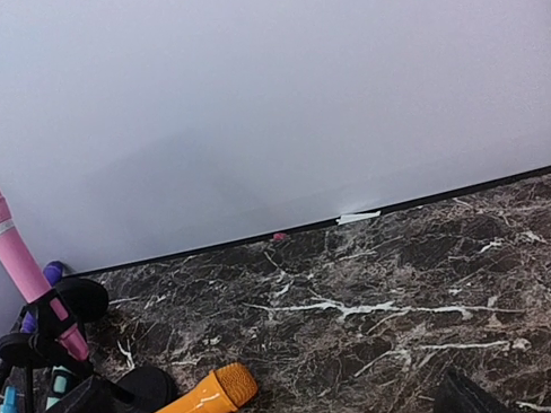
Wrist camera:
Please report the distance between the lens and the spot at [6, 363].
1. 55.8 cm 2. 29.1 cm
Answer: 1. 55.8 cm
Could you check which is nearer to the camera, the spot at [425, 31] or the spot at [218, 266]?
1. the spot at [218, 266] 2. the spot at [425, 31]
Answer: 2. the spot at [425, 31]
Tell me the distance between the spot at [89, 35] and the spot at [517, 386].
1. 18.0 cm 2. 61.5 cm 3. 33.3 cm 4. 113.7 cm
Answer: 2. 61.5 cm
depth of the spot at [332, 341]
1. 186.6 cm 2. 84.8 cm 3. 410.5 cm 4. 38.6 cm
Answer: 4. 38.6 cm
